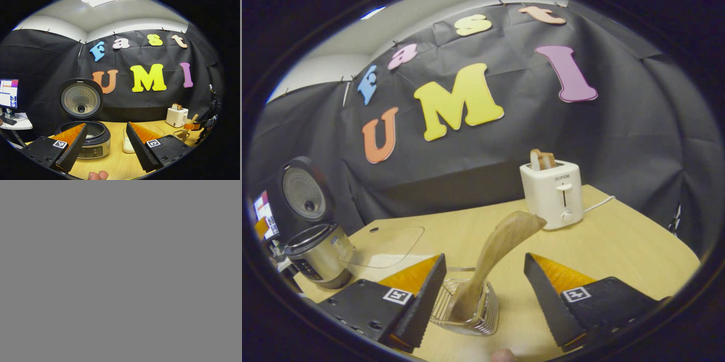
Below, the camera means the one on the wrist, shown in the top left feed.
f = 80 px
Prompt: From the camera, how far is the point at (52, 83)? Tell me briefly.
Response: Close to 665 mm.

Prompt: How far does the camera sit from the point at (66, 92)? Tell me briefly.
Response: The point at (66, 92) sits about 289 mm away.

Prompt: Tell me the distance between the point at (141, 90) and the rice cooker at (91, 143). Tell me briefly.
Response: About 625 mm.

Prompt: Is it the case that the rice cooker at (91, 143) is closer to the camera than the point at (52, 106)? Yes or no?
Response: Yes

Prompt: Give me the range from the camera to the point at (64, 76). Tell me briefly.
Response: I'd say 797 mm.

Prompt: From where this photo was taken, how far away is the point at (141, 90)? Tell me briefly.
Response: The depth is 705 mm.

Prompt: What depth does the camera see the point at (158, 49) at? Tell me briefly.
Response: 663 mm.

